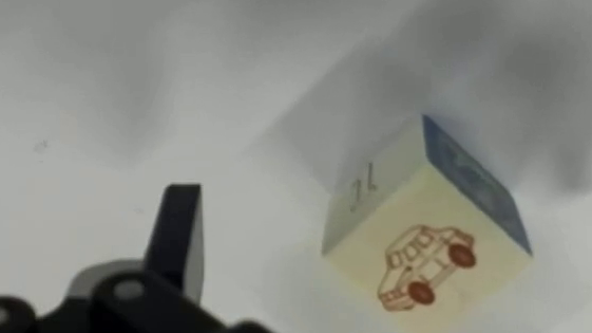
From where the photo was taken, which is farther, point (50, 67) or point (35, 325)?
point (50, 67)

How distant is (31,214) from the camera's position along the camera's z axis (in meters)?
0.20

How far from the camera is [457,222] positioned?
154 mm

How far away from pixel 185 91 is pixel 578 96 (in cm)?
8.9

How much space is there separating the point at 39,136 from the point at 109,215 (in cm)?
2.6

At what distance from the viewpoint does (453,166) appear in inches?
6.34

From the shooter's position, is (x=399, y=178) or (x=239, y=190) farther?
(x=239, y=190)

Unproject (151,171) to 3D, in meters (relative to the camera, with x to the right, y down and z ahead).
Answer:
(-0.036, 0.001, 0.190)

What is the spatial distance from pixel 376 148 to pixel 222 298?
2.28 inches

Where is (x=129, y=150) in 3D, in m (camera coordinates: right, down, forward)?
(-0.041, -0.004, 0.189)

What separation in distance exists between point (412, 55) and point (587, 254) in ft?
0.21

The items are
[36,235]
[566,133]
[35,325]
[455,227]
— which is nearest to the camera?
[35,325]

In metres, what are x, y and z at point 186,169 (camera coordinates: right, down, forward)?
(-0.027, 0.001, 0.189)

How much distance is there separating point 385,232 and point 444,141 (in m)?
0.03

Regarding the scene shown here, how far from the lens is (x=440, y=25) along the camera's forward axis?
0.552 ft

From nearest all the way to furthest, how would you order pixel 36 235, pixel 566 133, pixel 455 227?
pixel 455 227
pixel 566 133
pixel 36 235

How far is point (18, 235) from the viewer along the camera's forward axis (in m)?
0.20

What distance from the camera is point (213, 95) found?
18.0cm

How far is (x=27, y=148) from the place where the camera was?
19.2cm

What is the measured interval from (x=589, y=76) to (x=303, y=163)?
2.61 inches

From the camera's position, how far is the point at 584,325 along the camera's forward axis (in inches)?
7.66

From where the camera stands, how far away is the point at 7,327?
0.346 feet

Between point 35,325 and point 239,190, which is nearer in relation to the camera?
point 35,325
